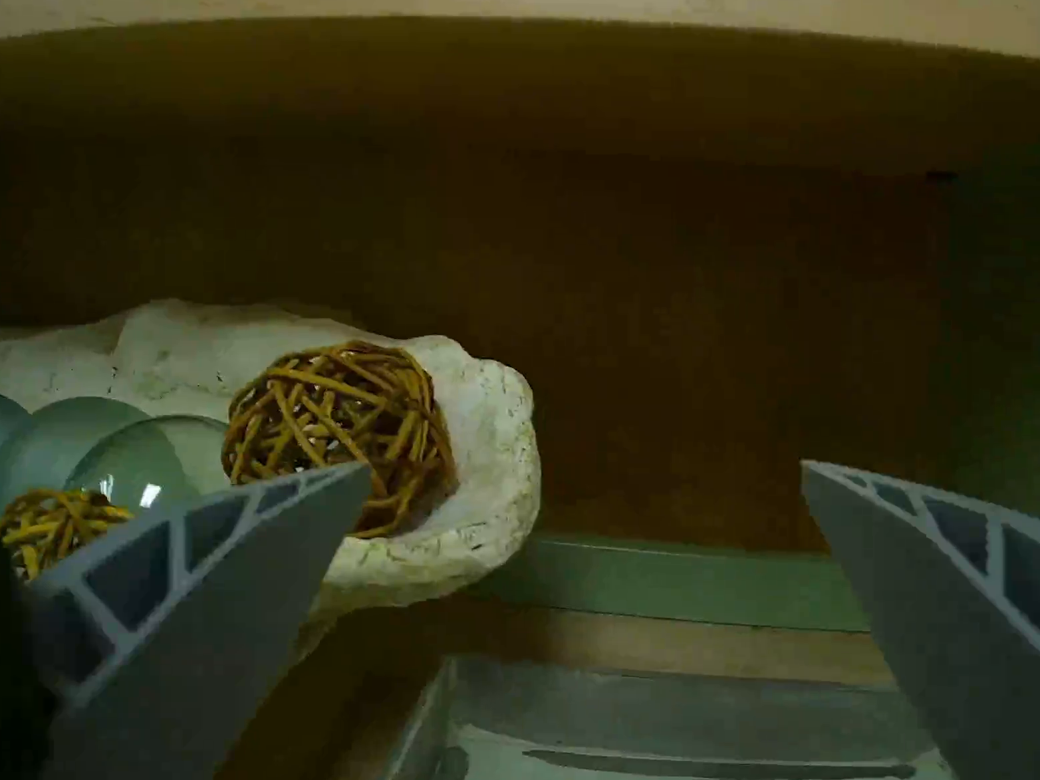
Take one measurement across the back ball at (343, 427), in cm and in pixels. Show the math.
Actual size: about 8.7 cm
Edges: (245, 385), (455, 476)
Apparent size = sqrt((455 - 245)^2 + (476 - 385)^2) = 229 px
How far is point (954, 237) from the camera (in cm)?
43.6
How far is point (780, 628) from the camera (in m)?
0.453
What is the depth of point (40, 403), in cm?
41.1
